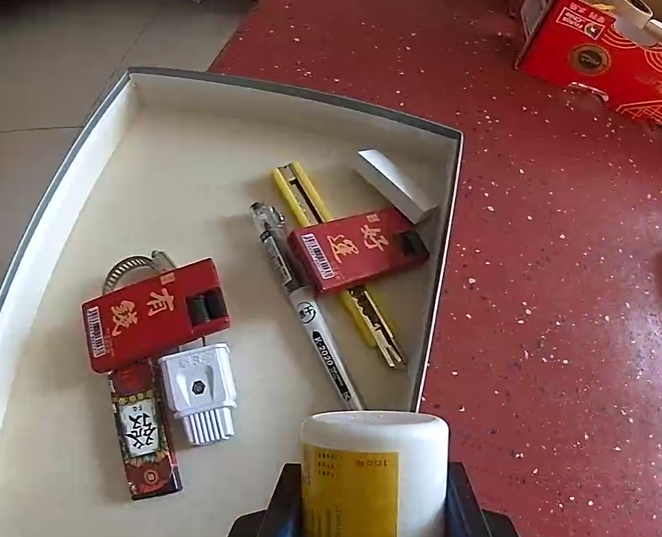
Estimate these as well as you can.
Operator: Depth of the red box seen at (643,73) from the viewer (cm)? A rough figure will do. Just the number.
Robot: 28
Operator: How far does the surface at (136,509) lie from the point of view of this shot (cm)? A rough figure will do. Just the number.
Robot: 18
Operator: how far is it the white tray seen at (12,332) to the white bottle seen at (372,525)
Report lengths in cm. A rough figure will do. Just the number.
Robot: 21
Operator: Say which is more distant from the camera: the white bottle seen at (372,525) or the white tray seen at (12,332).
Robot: white tray
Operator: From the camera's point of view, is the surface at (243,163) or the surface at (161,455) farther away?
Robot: surface at (243,163)
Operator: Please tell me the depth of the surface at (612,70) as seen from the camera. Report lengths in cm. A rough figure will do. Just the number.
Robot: 29
